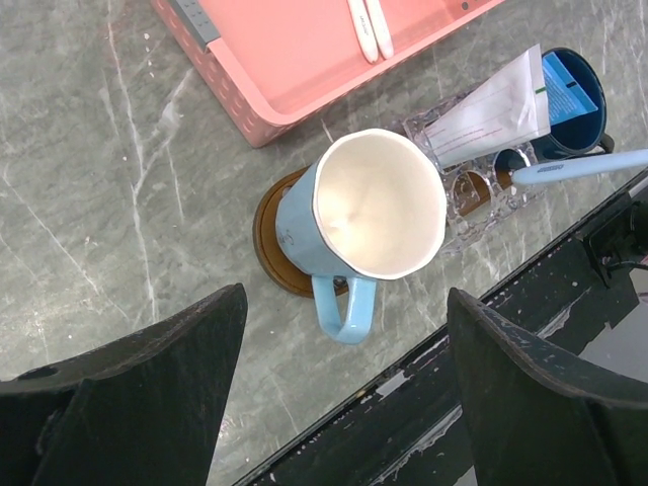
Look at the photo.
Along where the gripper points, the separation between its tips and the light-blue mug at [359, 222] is 14cm.
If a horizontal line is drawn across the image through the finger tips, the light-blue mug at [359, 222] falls above it.
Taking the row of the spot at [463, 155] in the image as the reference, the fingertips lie below it.
